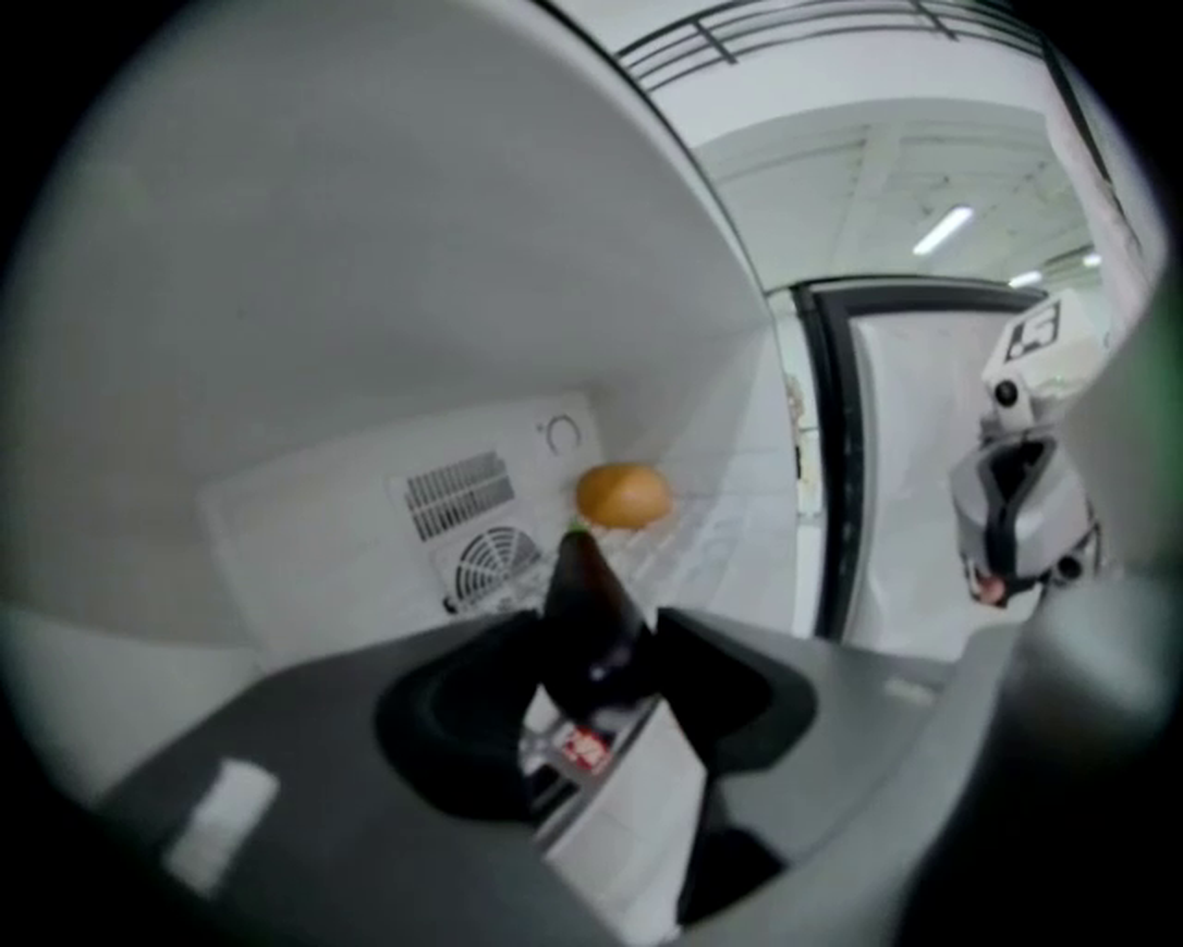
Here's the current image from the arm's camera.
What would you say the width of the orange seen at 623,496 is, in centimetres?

5.7 cm

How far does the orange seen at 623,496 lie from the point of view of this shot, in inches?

9.0 in

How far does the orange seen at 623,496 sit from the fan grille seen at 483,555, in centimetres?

12.2 cm

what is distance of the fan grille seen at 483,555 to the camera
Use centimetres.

20.5 cm

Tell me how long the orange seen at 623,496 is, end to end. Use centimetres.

8.3 cm

